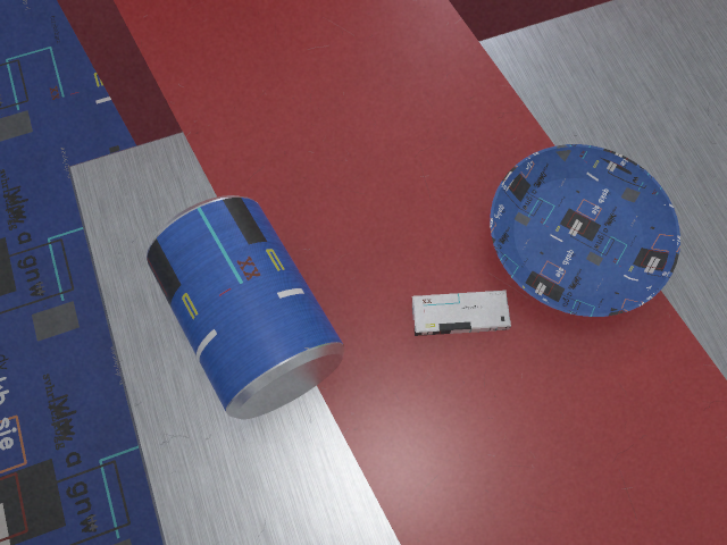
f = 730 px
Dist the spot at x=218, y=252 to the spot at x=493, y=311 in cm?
17.1

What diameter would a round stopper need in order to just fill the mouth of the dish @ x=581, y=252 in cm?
11.6

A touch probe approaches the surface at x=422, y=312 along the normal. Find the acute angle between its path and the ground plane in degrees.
90

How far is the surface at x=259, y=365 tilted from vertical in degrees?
75

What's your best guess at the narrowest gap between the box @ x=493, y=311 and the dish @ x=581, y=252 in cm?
1.0

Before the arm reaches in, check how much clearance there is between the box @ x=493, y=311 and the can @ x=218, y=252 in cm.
5.1

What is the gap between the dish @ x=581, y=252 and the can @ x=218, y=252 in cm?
11.3

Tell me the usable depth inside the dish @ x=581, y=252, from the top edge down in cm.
1.4

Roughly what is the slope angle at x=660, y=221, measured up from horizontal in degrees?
40

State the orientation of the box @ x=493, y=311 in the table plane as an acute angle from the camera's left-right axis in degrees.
4

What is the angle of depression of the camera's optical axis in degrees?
69

